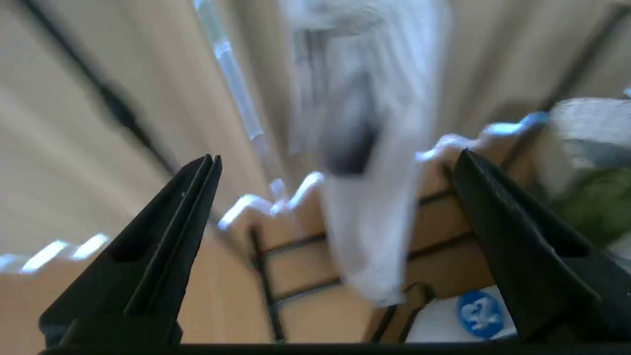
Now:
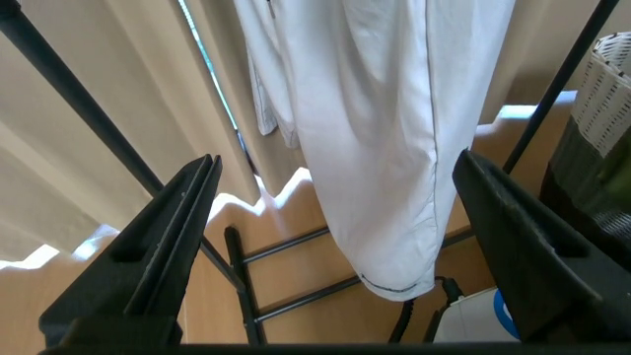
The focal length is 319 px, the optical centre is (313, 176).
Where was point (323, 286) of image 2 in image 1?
[330, 277]
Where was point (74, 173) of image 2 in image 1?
[133, 191]
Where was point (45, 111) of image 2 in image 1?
[120, 154]
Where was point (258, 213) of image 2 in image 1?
[275, 213]
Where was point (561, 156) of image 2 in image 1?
[528, 180]
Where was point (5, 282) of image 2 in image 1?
[69, 267]
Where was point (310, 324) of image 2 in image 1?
[319, 307]
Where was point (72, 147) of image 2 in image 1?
[135, 175]
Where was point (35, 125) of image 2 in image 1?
[111, 163]
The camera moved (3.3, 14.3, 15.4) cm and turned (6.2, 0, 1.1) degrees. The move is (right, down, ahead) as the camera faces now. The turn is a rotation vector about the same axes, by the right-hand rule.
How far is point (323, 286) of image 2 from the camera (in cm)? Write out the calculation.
Match in image 1: (330, 277)
Lens distortion: small
With the camera's turn undone = (330, 277) rotated by (-6.2, 0, -1.1) degrees = (333, 316)
Disparity in y = 316 - 286 = 30 px
Pixels from centre = 316 - 176 = 140 px
Depth = (focal length * move down - pixels from centre * move ahead) / disparity = (319 * 14.3 - 140 * 15.4) / 30 = (4561.7 - 2156) / 30 = 2405.7 / 30 = 80.2 cm
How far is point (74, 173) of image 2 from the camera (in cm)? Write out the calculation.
Match in image 1: (133, 191)
Lens distortion: small
With the camera's turn undone = (133, 191) rotated by (-6.2, 0, -1.1) degrees = (132, 229)
Disparity in x = 132 - 74 = 58 px
Pixels from centre = 132 - 313 = -181 px
Depth = (focal length * move right - pixels from centre * move ahead) / disparity = (319 * 3.3 - (-181) * 15.4) / 58 = (1052.7 - (-2787.4)) / 58 = 3840.1 / 58 = 66.2 cm
